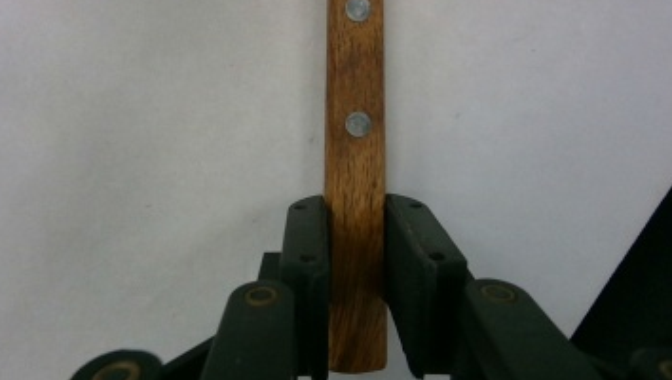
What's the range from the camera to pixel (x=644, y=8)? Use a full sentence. Pixel (x=644, y=8) appears at a camera distance of 11.4 cm.
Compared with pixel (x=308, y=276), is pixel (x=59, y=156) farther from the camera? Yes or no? Yes.
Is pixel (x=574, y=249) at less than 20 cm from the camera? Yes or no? Yes.
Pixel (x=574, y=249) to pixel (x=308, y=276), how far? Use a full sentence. The segment joining pixel (x=574, y=249) and pixel (x=308, y=276) has a length of 8.2 cm.
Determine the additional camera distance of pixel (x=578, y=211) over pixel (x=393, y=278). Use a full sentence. The difference in camera distance, pixel (x=578, y=211) minus pixel (x=393, y=278), is 2.9 cm.
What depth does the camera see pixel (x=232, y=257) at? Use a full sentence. The distance from the camera to pixel (x=232, y=257) is 10.8 cm.
